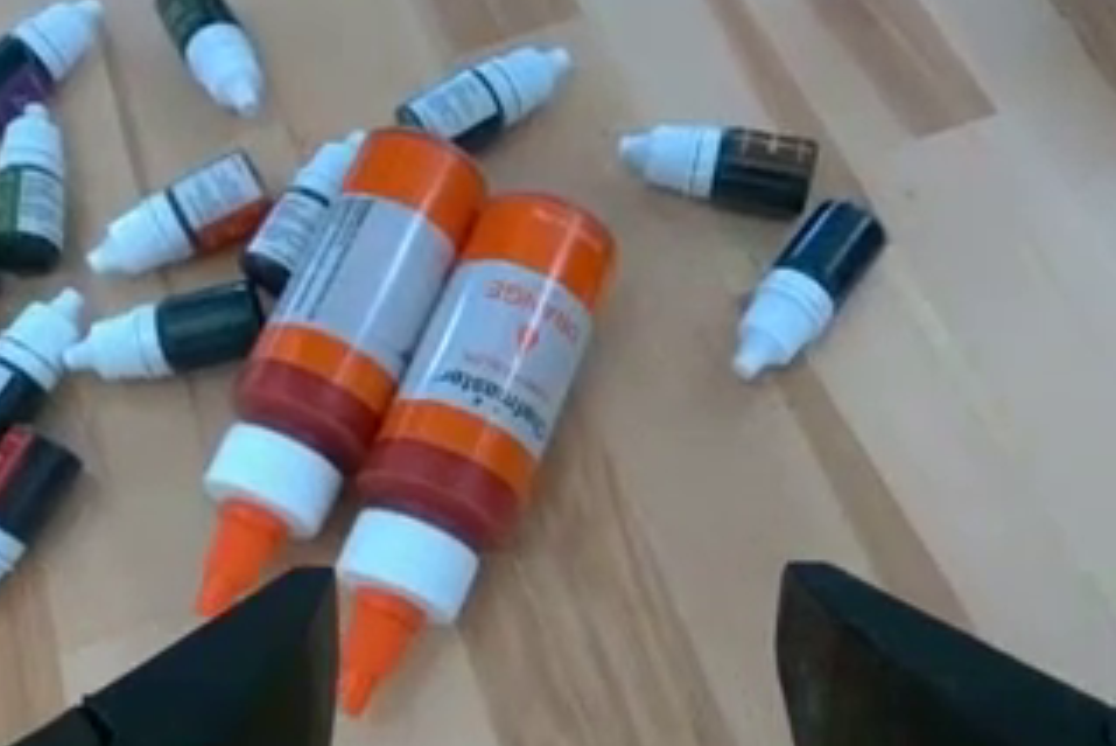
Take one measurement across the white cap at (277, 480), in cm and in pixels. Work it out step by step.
Physical size ≈ 2.6 cm
Endpoints: (218, 453), (329, 504)
Size in pixels = sqrt((329 - 218)^2 + (504 - 453)^2) = 122 px
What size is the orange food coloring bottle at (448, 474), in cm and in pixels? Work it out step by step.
Physical size ≈ 11.9 cm
Endpoints: (343, 706), (573, 203)
Size in pixels = sqrt((573 - 343)^2 + (706 - 203)^2) = 553 px
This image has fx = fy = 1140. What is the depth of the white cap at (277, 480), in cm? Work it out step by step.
Distance = focal length * physical size / size in pixels = 1140 * 2.6 / 122 = 24.3 cm
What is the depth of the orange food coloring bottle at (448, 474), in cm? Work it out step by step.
Distance = focal length * physical size / size in pixels = 1140 * 11.9 / 553 = 24.5 cm
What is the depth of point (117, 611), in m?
0.26
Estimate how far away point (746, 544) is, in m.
0.25
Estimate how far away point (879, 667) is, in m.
0.08
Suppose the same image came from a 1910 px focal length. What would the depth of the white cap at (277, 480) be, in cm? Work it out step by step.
Distance = focal length * physical size / size in pixels = 1910 * 2.6 / 122 = 40.7 cm
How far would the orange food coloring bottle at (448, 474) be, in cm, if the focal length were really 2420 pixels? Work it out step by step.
Distance = focal length * physical size / size in pixels = 2420 * 11.9 / 553 = 52.1 cm
